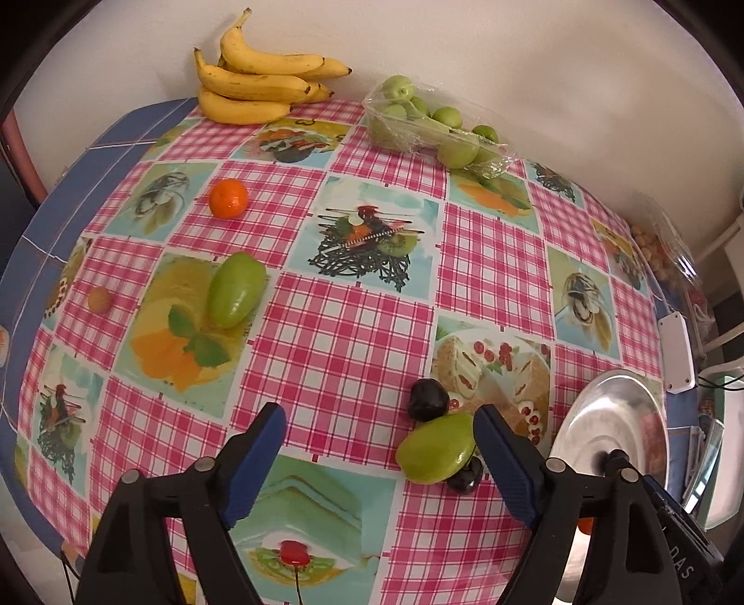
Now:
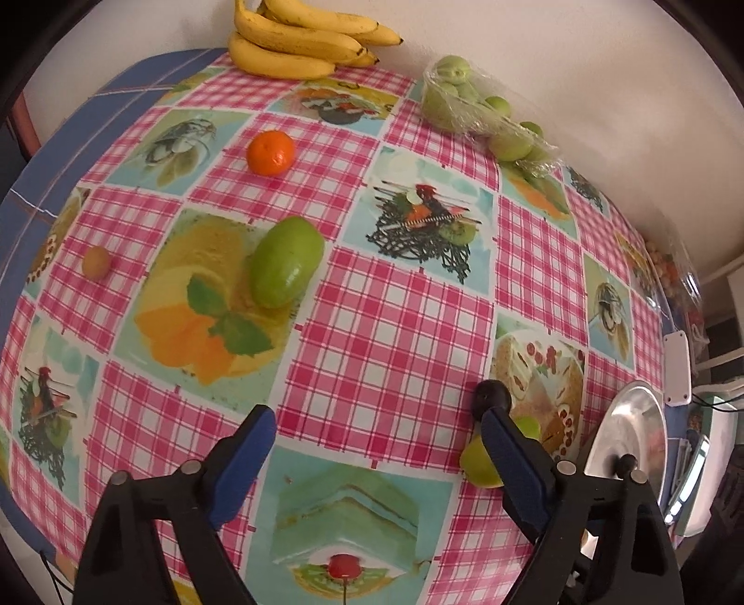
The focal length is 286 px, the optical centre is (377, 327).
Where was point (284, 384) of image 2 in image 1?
[239, 388]
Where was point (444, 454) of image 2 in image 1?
[383, 451]
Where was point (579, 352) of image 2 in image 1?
[543, 346]
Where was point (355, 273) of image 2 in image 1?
[297, 294]
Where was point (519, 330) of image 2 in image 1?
[464, 330]
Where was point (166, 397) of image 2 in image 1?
[152, 402]
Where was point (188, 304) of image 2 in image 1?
[169, 329]
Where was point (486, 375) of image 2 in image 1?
[427, 375]
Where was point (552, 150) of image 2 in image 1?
[499, 149]
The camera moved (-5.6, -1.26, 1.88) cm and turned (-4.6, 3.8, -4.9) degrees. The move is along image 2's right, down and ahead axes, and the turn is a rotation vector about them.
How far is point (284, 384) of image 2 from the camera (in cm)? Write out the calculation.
Same point in image 1: (239, 388)
Lens distortion: too large to triangulate
Depth ≈ 15.2 cm
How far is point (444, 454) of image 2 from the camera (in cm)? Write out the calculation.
Same point in image 1: (383, 451)
Lens distortion: too large to triangulate
Depth ≈ 16.3 cm
